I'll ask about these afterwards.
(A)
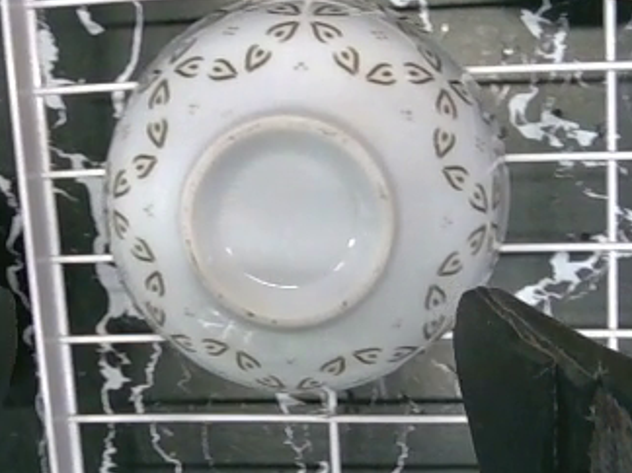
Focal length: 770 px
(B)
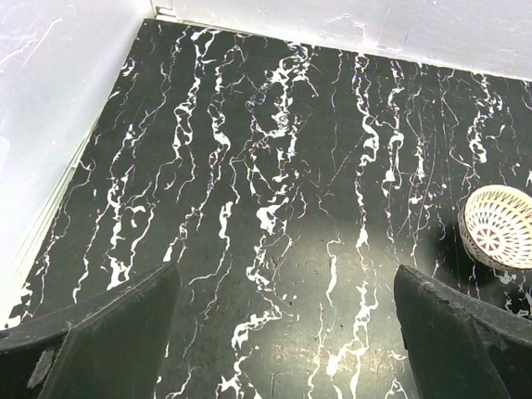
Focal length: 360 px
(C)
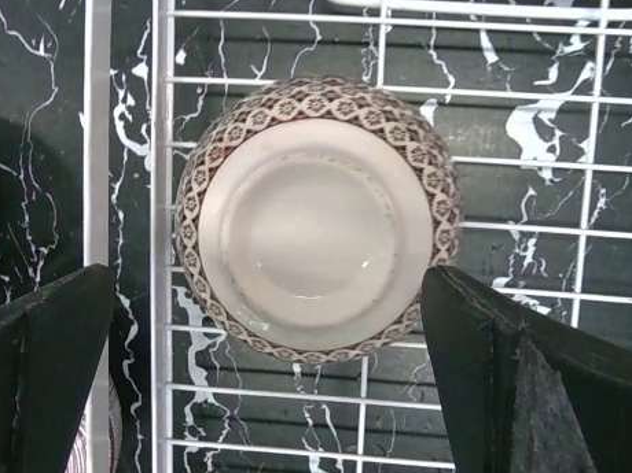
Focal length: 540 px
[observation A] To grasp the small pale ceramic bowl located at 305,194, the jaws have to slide right.
